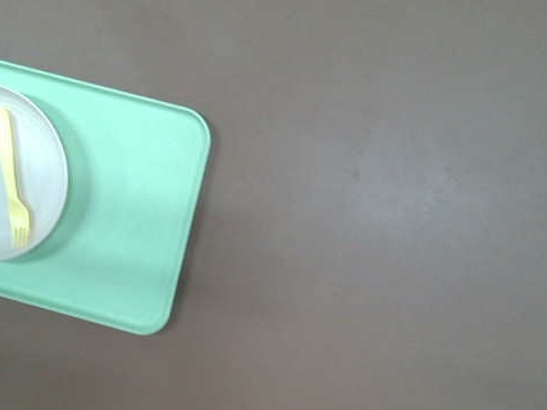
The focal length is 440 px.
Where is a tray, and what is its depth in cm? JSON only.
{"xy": [108, 266], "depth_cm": 52.5}
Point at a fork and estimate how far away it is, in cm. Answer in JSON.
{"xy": [18, 214], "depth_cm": 51.7}
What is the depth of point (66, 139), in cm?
50.7
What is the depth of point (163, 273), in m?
0.520
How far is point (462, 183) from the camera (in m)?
0.484
